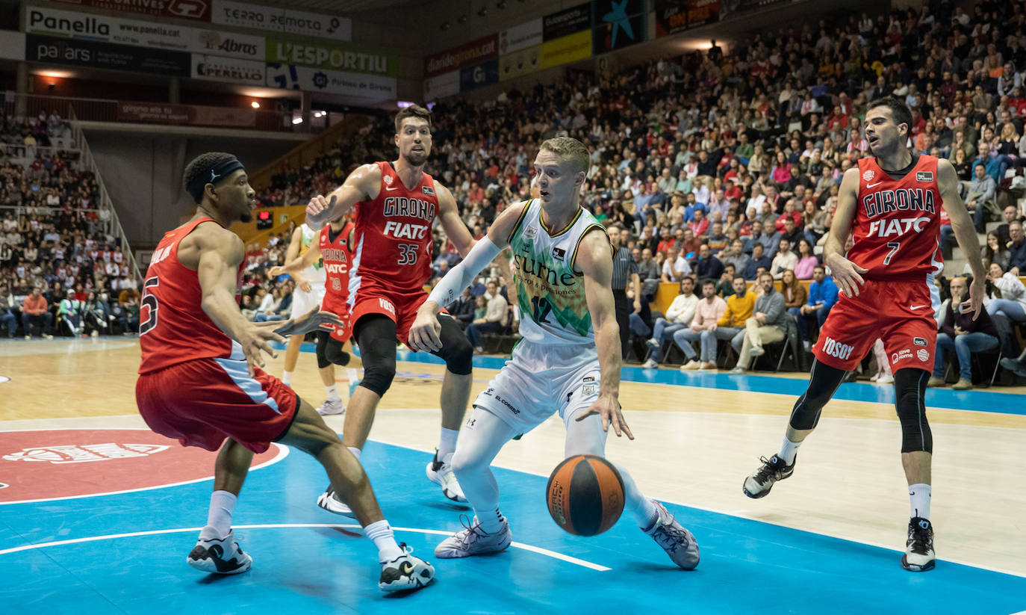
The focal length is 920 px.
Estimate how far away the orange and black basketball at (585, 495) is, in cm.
347.3
